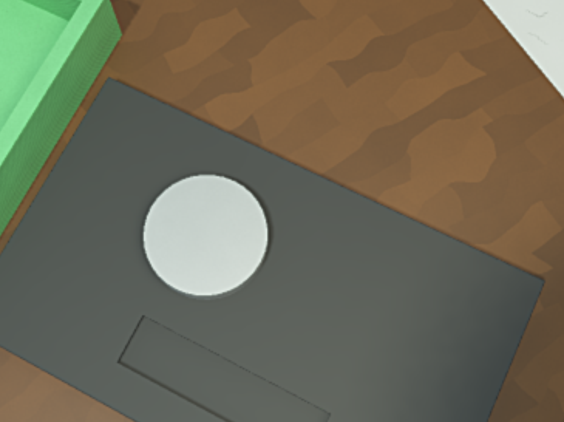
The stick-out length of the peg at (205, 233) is 0.009 m.
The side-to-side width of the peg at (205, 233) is 0.046 m.
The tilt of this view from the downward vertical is 16 degrees.
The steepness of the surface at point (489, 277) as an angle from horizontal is 0 degrees.
